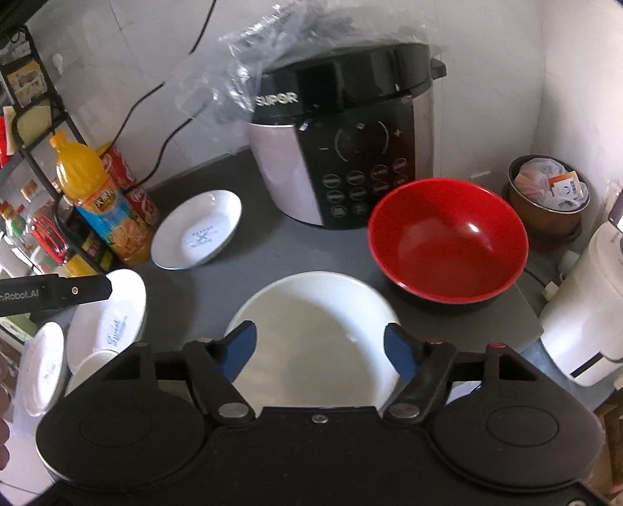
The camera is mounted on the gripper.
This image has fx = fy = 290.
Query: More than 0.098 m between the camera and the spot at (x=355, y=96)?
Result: Yes
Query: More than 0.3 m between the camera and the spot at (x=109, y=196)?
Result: Yes
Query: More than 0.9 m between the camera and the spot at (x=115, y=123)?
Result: No
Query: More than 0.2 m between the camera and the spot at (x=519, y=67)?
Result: Yes
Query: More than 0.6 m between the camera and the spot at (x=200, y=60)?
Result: No
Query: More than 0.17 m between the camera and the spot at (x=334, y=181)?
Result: Yes
